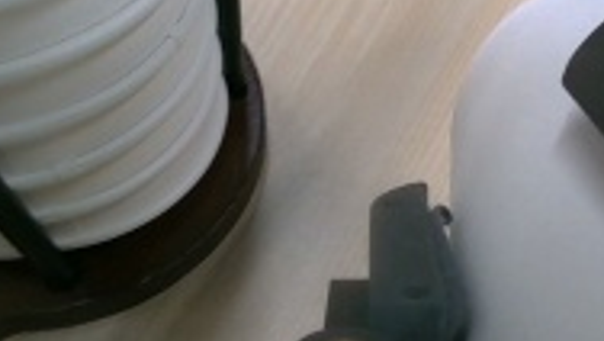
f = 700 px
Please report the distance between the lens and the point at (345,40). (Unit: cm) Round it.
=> Around 22 centimeters.
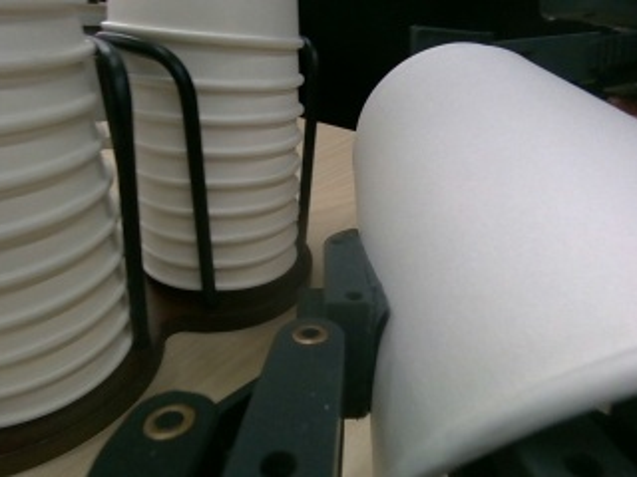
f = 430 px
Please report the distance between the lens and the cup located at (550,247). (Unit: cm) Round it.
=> Around 6 centimeters.
